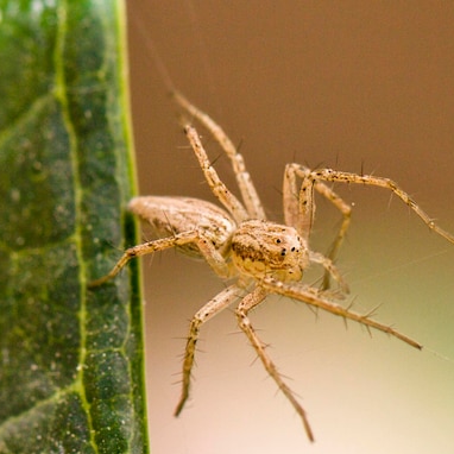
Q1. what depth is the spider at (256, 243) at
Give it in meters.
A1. 0.047 metres

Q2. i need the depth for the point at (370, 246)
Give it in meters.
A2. 0.048 metres

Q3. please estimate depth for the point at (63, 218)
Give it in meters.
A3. 0.032 metres

